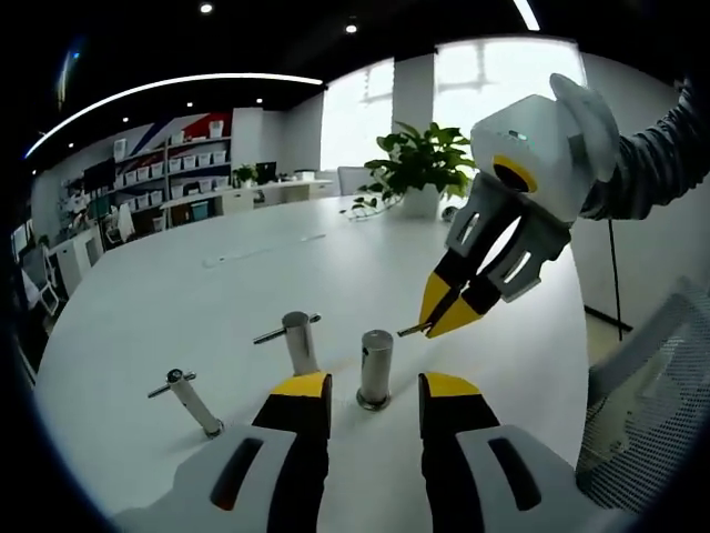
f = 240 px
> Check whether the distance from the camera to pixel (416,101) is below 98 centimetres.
no
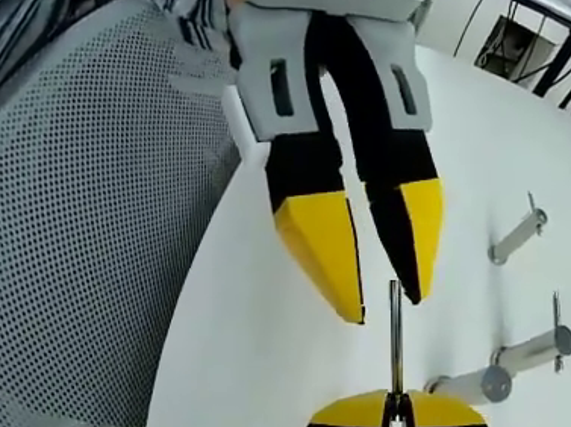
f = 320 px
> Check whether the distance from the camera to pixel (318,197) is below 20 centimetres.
yes
